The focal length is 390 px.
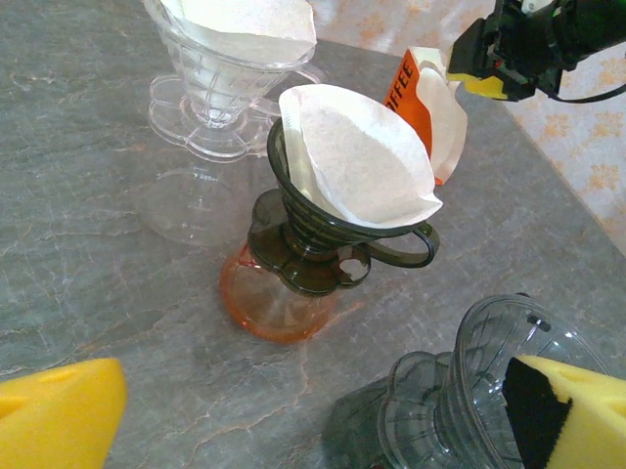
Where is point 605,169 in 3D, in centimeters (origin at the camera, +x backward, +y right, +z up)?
(-70.1, 54.8, 12.2)

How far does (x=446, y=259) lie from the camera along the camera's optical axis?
1.521 ft

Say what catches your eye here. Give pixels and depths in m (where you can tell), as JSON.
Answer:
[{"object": "dark dripper", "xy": [323, 239], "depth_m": 0.231}, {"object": "clear dripper", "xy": [210, 83]}]

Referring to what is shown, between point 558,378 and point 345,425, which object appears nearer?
point 558,378

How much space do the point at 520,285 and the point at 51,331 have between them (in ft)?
1.641

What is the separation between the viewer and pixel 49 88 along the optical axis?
1.296 ft

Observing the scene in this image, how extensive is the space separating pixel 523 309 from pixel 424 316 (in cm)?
20.2

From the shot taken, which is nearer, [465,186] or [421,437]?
[421,437]

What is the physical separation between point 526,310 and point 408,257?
71 mm

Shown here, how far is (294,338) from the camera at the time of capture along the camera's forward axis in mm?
319

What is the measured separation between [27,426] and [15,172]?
1.124 ft

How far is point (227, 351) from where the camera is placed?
0.304 m

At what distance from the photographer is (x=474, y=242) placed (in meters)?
0.502

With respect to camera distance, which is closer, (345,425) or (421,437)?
(421,437)

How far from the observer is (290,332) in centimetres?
31.7

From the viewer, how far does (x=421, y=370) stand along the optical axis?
0.741 ft

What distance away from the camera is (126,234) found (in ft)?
1.087

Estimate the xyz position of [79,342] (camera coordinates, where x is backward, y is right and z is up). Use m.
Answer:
(-0.270, -0.162, -0.076)
